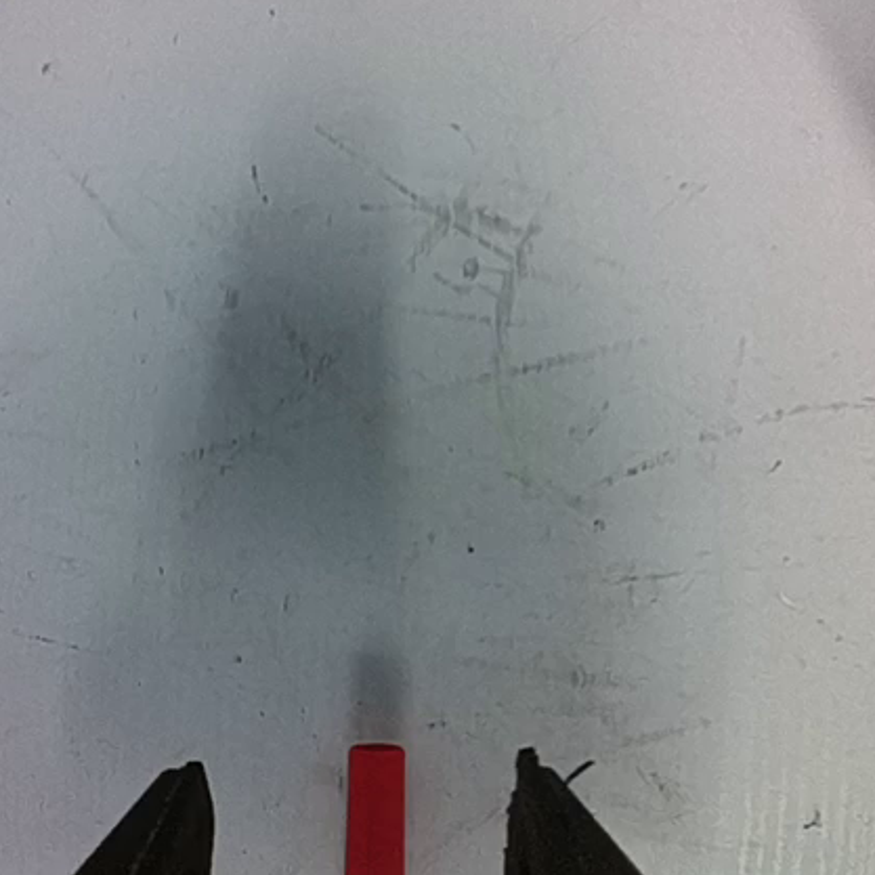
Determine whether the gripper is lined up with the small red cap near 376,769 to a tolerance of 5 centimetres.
yes
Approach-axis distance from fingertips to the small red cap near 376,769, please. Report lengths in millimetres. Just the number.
25
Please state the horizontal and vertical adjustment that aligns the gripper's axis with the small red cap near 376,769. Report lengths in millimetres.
right by 2; down by 26
